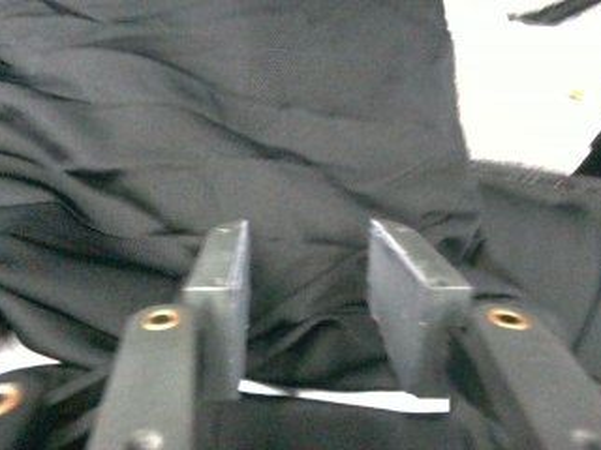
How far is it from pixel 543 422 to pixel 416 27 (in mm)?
145

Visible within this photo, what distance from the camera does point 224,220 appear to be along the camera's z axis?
0.120 metres

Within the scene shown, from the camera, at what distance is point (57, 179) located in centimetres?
10.9

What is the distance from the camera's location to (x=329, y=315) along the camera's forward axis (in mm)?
111

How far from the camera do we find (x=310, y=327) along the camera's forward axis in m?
0.109

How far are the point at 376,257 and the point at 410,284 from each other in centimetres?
2.0

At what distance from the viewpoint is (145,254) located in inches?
4.44

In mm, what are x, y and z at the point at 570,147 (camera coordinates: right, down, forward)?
(612, -177, 961)

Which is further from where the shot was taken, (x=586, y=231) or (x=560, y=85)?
(x=560, y=85)

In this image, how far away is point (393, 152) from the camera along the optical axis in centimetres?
13.6

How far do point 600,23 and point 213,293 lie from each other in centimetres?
141.0

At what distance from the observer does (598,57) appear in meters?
1.060

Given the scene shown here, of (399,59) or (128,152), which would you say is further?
(399,59)

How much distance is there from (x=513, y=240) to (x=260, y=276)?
12.7 cm

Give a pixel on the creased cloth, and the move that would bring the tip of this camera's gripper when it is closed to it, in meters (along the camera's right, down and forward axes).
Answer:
(207, 120), offset (-0.032, -0.041, 0.015)

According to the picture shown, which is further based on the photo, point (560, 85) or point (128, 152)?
point (560, 85)

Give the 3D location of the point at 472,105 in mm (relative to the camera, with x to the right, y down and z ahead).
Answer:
(408, -284, 995)

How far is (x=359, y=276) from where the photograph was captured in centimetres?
11.8
